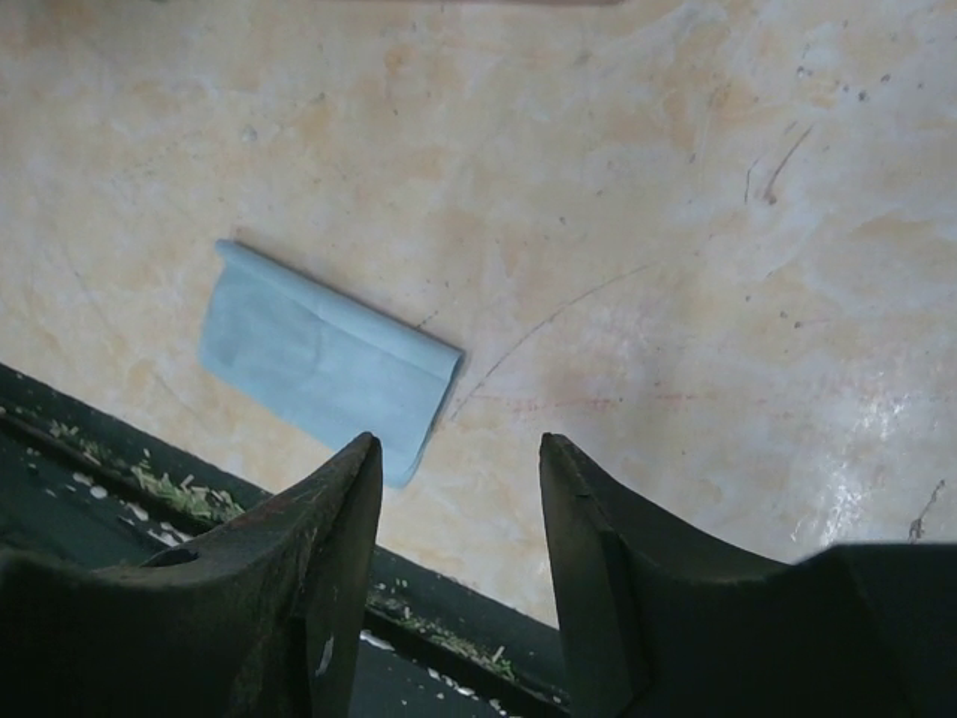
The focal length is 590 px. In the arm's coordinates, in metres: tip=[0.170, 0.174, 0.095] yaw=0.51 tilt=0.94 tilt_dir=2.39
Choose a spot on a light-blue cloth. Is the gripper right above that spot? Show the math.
Light-blue cloth: pixel (340, 370)
Where the gripper would land: (552, 416)
Offset right in the image ≈ -0.098 m
Offset up in the image ≈ 0.017 m
Image right, in the arm's axes = (cos(yaw), sin(yaw)) = (cos(0.51), sin(0.51)) = (0.873, 0.488)
Image up, in the arm's axes = (-sin(yaw), cos(yaw)) = (-0.488, 0.873)
Move = offset right × image right + offset up × image up = -0.098 × (0.873, 0.488) + 0.017 × (-0.488, 0.873) = (-0.094, -0.033) m
Target = tip + move = (0.170, 0.174) + (-0.094, -0.033) = (0.076, 0.141) m
Distance to move = √((-0.094)² + (-0.033)²) = 0.100 m
Lined up (within 0.02 m)? 0.100 ≥ 0.02, so no
